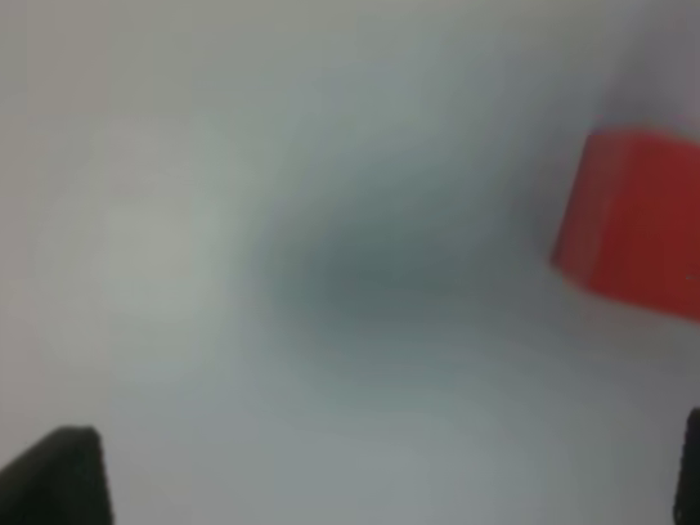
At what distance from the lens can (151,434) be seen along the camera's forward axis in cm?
24.5

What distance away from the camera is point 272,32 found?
0.23 m

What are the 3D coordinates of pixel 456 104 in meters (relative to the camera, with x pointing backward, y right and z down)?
(-0.235, 0.032, -0.047)

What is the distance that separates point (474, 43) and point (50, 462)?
0.17m

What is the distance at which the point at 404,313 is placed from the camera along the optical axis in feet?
0.79

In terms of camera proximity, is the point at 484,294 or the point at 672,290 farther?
the point at 484,294

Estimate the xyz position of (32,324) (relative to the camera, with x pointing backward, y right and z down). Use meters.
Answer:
(-0.241, -0.096, 0.019)

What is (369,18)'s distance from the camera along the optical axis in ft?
0.76

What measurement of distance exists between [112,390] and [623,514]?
6.48 inches

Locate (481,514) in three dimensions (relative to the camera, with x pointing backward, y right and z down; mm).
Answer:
(-249, 42, 80)

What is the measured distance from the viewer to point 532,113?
23.5 centimetres

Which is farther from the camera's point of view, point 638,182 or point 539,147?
point 539,147

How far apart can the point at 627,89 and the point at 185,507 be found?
7.32 inches

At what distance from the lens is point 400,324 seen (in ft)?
0.79

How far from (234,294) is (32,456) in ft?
0.45

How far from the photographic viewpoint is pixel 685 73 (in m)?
0.23

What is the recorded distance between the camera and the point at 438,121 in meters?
0.23

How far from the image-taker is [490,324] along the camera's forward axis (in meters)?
0.24

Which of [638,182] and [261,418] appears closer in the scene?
[638,182]

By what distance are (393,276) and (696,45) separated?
0.11 metres
